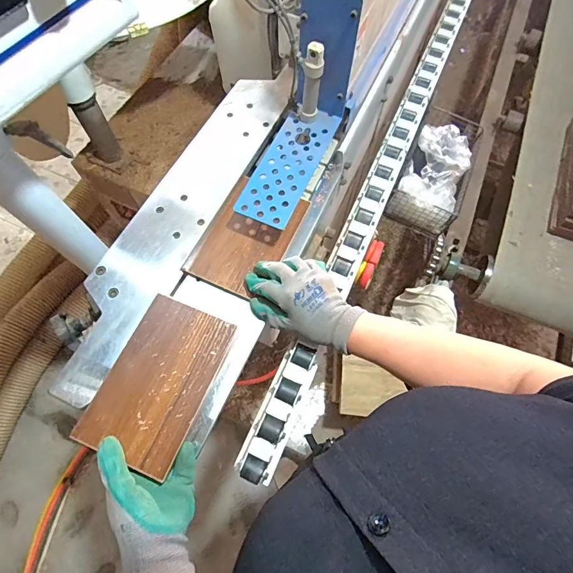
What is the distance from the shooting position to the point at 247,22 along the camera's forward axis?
733 millimetres

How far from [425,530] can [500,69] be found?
134.2cm

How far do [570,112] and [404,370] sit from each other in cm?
100.5

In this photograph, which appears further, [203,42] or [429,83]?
[203,42]

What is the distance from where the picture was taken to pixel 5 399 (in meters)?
1.360

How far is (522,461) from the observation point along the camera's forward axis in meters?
0.204

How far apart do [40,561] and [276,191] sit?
1.468 m

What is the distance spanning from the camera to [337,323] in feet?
1.489

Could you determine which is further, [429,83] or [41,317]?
[41,317]

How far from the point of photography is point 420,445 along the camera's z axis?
23.7cm

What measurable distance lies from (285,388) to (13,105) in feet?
1.375

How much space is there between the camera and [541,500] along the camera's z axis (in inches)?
7.21

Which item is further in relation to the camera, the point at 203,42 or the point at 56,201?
the point at 203,42

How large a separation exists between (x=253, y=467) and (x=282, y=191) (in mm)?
362

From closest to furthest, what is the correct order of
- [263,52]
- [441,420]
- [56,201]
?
1. [441,420]
2. [56,201]
3. [263,52]

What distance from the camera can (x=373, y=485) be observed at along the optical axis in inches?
9.09

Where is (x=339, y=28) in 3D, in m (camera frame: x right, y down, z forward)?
(0.065, -0.316, 0.438)

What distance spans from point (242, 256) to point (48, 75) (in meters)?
0.294

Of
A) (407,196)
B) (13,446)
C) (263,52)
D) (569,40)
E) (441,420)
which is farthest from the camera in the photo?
(13,446)

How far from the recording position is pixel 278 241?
0.544 meters

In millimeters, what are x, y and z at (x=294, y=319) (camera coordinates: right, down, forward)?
(10, 42, 462)

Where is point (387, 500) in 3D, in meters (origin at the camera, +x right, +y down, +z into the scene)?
(0.060, 0.127, 0.220)

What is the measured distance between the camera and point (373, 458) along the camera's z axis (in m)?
0.247
